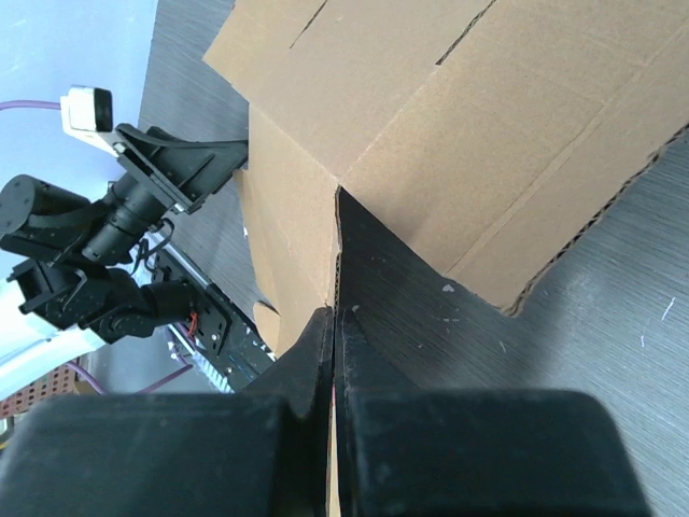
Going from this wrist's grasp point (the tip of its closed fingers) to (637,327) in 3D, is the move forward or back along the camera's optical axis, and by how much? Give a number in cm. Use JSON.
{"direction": "forward", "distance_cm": 13.4}

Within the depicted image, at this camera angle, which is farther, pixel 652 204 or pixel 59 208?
pixel 59 208

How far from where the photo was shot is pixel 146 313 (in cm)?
53.8

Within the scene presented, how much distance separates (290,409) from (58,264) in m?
0.473

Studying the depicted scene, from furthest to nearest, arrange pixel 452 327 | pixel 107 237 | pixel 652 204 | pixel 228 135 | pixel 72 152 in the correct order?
pixel 72 152 > pixel 228 135 > pixel 107 237 > pixel 452 327 > pixel 652 204

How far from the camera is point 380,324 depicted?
0.417 m

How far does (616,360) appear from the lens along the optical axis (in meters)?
0.293

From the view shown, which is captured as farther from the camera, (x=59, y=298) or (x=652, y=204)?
(x=59, y=298)

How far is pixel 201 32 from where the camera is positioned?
0.552 meters

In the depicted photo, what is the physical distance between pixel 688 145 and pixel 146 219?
45.3cm

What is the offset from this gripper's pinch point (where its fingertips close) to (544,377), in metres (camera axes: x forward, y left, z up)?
(0.176, -0.161, -0.071)

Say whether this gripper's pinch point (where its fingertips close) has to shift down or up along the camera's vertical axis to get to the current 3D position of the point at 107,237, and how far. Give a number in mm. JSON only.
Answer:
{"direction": "up", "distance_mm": 44}

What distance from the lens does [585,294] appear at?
0.989 feet

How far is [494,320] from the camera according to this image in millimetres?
346

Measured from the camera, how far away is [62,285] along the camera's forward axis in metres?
0.431

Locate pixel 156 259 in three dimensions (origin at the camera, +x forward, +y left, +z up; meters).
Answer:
(0.670, 0.289, 0.007)

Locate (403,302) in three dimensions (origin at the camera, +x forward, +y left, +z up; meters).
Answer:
(0.399, -0.061, -0.036)

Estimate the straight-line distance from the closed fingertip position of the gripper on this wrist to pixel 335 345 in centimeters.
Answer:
4.1

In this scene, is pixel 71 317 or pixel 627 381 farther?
pixel 71 317

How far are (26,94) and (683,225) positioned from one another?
781 mm

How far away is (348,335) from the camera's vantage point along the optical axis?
113mm

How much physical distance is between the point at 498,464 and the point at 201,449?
22 mm

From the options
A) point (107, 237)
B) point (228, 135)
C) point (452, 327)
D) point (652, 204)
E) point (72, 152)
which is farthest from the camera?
point (72, 152)

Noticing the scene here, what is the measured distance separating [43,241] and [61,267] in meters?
0.043

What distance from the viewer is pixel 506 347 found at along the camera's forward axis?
34.1 centimetres

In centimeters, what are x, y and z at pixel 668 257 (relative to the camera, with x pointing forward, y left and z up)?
(26.9, -21.2, 0.4)

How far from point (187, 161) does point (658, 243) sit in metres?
0.391
